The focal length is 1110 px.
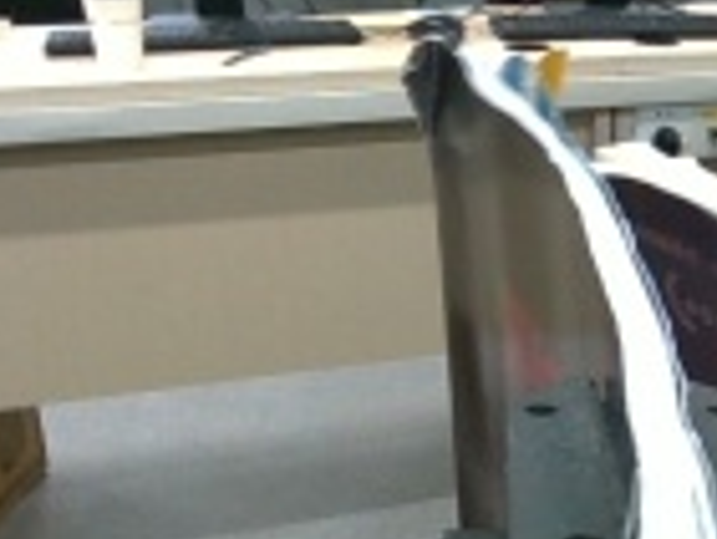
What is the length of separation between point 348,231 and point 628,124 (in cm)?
42.0

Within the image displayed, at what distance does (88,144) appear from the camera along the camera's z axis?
1.419 meters

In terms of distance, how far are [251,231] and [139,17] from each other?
29.9cm

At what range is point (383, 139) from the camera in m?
1.493

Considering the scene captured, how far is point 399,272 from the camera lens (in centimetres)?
156.2

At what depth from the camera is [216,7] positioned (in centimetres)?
192.8

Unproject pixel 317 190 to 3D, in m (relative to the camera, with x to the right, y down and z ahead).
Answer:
(-0.047, -0.100, 1.497)

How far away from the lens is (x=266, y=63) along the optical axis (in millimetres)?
1528

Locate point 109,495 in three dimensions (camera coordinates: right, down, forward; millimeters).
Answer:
(-417, 389, 1938)

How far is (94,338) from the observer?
1.503 metres

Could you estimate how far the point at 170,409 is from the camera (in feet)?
7.361

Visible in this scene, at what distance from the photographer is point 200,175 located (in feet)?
4.784

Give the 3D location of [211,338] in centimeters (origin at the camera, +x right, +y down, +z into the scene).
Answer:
(-19.2, 9.6, 153.6)

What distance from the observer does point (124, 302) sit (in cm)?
149.6
